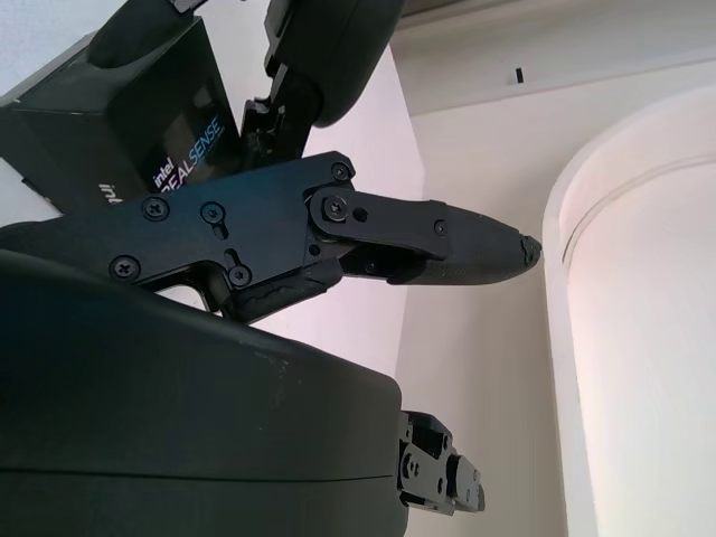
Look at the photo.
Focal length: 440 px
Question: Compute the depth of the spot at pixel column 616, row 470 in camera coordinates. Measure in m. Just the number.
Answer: 0.767

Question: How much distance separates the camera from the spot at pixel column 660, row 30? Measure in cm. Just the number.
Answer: 129.6

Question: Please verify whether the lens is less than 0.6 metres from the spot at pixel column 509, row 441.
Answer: No.

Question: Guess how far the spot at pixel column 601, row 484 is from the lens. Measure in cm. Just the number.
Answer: 76.4

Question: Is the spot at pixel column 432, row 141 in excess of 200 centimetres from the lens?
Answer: No.

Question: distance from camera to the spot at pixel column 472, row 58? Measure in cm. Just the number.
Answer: 152.8

